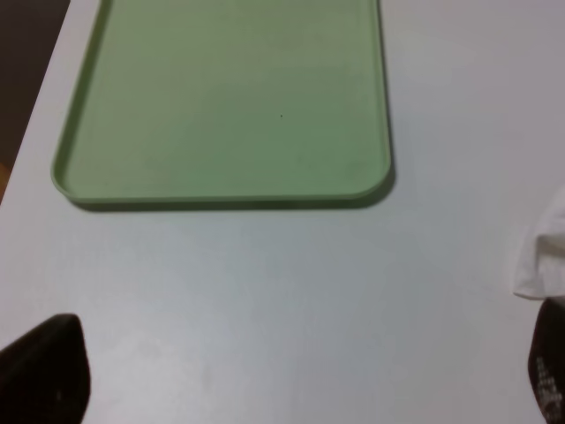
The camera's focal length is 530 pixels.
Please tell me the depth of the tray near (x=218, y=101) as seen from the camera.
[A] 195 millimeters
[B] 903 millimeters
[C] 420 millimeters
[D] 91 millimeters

[C]

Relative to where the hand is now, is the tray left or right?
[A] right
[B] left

[B]

